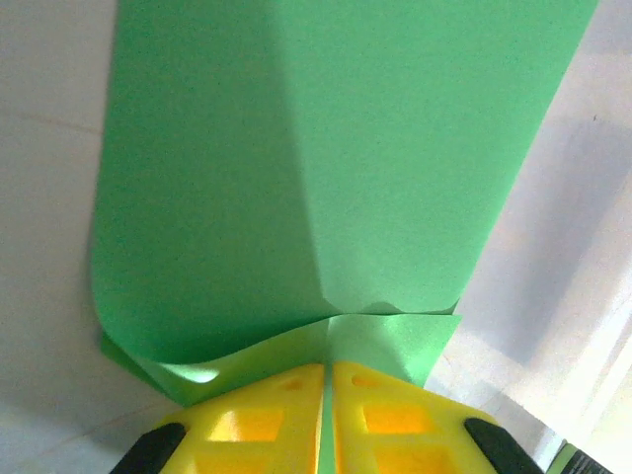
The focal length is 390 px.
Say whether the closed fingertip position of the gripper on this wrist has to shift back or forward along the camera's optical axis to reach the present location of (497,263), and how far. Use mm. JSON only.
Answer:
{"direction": "forward", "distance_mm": 35}

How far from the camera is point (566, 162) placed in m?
0.13

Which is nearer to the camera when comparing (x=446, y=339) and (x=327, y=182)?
(x=327, y=182)

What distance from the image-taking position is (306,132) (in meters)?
0.06

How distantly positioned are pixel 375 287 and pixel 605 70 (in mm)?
104

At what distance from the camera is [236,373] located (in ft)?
0.25

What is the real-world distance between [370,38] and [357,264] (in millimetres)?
44

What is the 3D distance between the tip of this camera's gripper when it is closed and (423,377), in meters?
0.05

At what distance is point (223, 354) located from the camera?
0.236ft

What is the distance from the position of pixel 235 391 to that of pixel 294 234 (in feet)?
0.11

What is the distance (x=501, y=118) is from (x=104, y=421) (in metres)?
0.10

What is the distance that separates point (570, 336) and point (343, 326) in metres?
0.21

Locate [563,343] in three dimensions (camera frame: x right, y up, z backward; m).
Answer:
(0.147, -0.064, -0.229)

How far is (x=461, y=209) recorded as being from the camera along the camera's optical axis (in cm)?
10.1

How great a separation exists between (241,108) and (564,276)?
179mm

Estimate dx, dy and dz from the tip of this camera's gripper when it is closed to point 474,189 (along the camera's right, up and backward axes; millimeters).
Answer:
(39, 47, -7)

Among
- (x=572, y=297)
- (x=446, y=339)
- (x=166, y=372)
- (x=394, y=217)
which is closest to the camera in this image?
(x=166, y=372)

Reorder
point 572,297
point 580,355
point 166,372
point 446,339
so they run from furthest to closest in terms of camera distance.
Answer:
point 580,355, point 572,297, point 446,339, point 166,372

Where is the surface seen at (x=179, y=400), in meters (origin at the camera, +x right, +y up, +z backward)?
(-0.025, -0.029, -0.069)

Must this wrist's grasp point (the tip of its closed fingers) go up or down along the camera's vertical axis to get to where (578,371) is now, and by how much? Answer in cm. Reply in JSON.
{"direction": "down", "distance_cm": 6.8}

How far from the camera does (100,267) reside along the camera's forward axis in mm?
52

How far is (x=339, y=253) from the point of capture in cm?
8.0

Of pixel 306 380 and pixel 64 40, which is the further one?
pixel 306 380

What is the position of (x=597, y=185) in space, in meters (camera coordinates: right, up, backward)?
(0.115, 0.021, -0.157)

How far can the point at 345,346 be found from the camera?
93 mm

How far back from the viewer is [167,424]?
6.3cm
